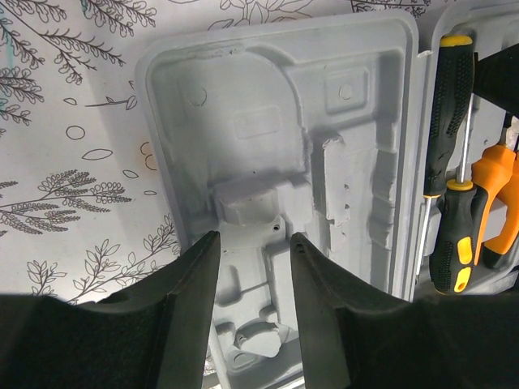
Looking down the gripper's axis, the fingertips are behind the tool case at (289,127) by 4 centimetres.
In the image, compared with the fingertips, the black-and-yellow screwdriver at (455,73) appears higher.
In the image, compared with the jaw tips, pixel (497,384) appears lower.
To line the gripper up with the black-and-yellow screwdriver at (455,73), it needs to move 9 centimetres to the right.
